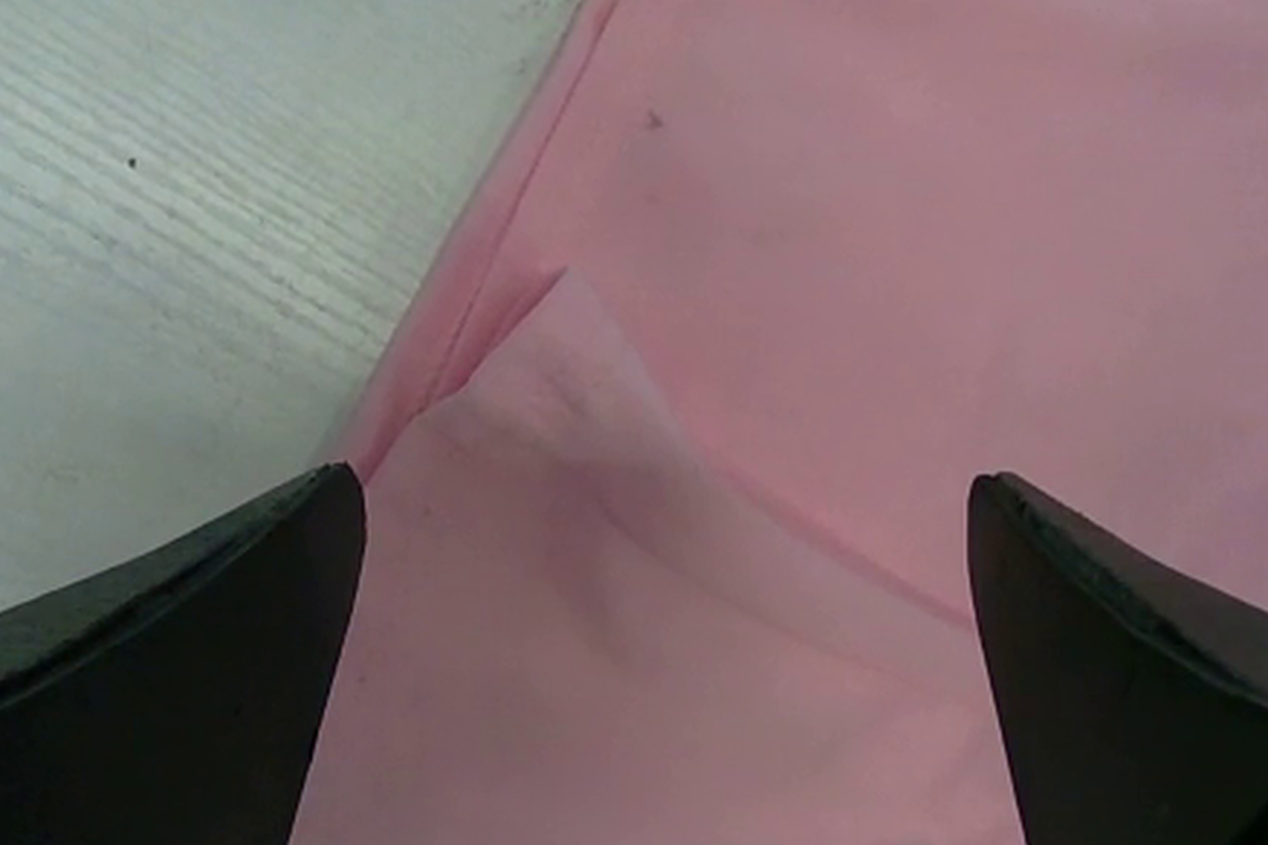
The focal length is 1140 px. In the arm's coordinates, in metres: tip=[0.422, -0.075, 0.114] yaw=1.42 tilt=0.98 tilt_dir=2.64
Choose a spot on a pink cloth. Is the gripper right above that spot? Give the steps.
Pink cloth: pixel (959, 143)
Going straight down, the gripper lands at: (472, 445)
Error right in the image ≈ 0.122 m
Error up in the image ≈ 0.074 m
Image right, in the arm's axes = (cos(yaw), sin(yaw)) = (cos(1.42), sin(1.42)) = (0.150, 0.989)
Image up, in the arm's axes = (-sin(yaw), cos(yaw)) = (-0.989, 0.150)
Move = error right * image right + error up * image up = 0.122 * (0.150, 0.989) + 0.074 * (-0.989, 0.150) = (-0.055, 0.132) m
New position = tip + move = (0.422, -0.075) + (-0.055, 0.132) = (0.367, 0.057) m
Length of the move = sqrt((-0.055)^2 + 0.132^2) = 0.143 m
Lined up (within 0.02 m)? 0.143 >= 0.02, so no
